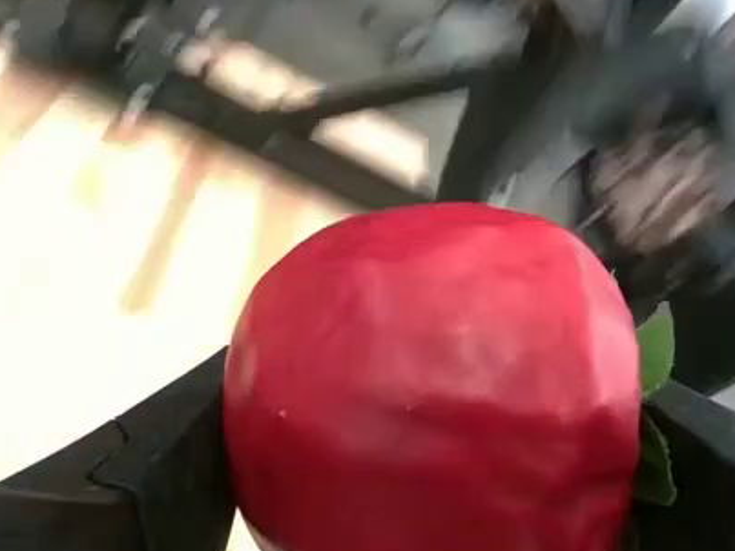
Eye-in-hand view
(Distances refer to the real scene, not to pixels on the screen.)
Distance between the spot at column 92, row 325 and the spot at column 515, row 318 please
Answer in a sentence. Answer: A straight line from the spot at column 92, row 325 to the spot at column 515, row 318 would be 13.8 in long.
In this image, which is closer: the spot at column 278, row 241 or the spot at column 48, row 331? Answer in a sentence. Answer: Comparing the spot at column 278, row 241 and the spot at column 48, row 331, the smaller distance from the camera belongs to the spot at column 48, row 331.
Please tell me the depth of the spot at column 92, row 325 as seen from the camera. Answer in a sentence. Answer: The spot at column 92, row 325 lies at roughly 14.4 in from the camera.
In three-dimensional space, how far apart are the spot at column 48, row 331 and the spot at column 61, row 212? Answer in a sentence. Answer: The straight-line distance between the spot at column 48, row 331 and the spot at column 61, row 212 is 3.9 in.
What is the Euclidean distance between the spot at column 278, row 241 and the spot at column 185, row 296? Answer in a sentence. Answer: Between the spot at column 278, row 241 and the spot at column 185, row 296, the distance is 4.5 in.
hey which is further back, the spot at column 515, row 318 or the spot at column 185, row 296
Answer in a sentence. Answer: Of the spot at column 515, row 318 and the spot at column 185, row 296, the one with the larger depth is the spot at column 185, row 296.
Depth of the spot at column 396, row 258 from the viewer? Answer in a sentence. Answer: From the lens, the spot at column 396, row 258 is about 3.1 in away.
